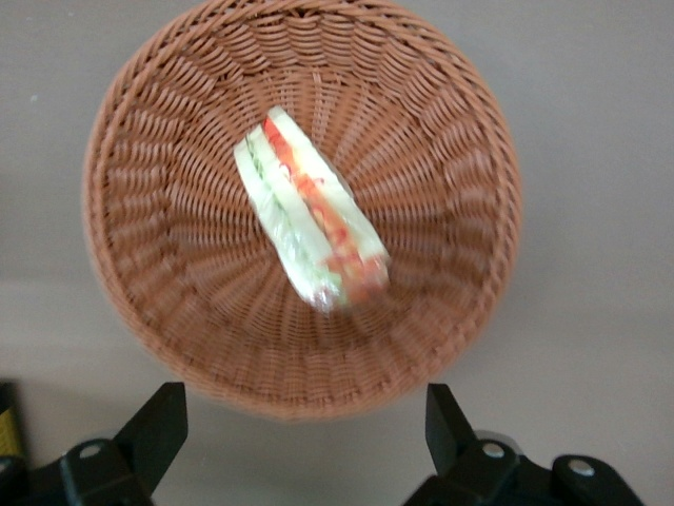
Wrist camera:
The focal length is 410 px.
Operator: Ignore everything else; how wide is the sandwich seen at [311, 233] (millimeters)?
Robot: 53 millimeters
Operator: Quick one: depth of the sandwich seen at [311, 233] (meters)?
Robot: 0.212 meters
